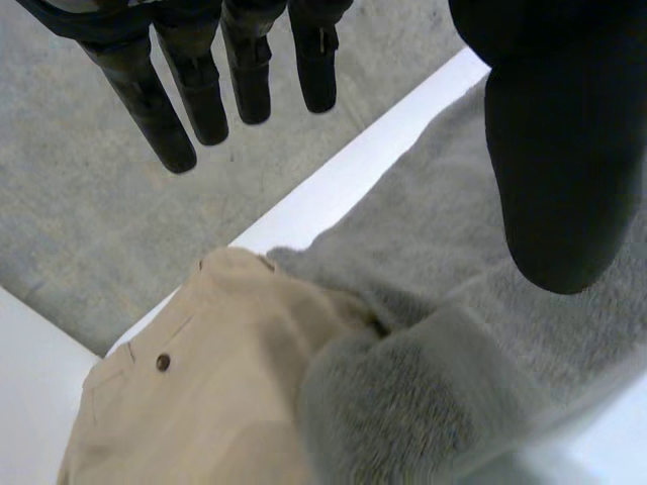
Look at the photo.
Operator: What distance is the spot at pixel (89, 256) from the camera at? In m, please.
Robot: Around 0.574 m.
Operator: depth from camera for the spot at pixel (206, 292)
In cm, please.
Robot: Around 37.7 cm.
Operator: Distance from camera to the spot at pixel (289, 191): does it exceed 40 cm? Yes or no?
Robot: Yes.
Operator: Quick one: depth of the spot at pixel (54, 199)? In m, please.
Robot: Around 0.539 m.
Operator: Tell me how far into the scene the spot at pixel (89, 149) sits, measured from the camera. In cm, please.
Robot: Around 53.7 cm.
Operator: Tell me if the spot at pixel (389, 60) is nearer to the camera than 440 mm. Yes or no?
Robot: No.
